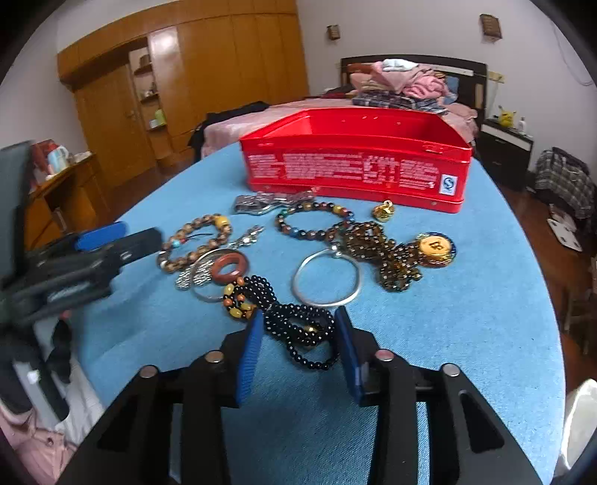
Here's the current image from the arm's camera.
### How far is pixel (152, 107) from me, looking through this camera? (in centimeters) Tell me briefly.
The camera depth at pixel (152, 107) is 214.2 cm.

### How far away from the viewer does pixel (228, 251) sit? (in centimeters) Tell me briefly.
Along the camera's viewing axis, pixel (228, 251) is 17.8 cm out.

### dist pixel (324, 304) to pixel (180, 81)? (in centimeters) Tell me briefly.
The Euclidean distance from pixel (324, 304) to pixel (180, 81) measures 334.3 cm.

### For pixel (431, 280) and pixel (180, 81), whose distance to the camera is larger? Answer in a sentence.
Of pixel (431, 280) and pixel (180, 81), the one sitting further away is pixel (180, 81).

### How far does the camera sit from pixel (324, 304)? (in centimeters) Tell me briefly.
Pixel (324, 304) sits 13.3 cm from the camera.

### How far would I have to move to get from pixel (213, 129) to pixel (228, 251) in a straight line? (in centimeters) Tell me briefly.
From pixel (213, 129) to pixel (228, 251) it is 155.2 cm.

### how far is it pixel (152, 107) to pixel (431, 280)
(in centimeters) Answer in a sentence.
In the real scene, pixel (152, 107) and pixel (431, 280) are separated by 349.8 cm, point to point.

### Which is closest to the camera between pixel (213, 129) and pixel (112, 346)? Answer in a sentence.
The nearer to the camera, of pixel (213, 129) and pixel (112, 346), is pixel (112, 346).

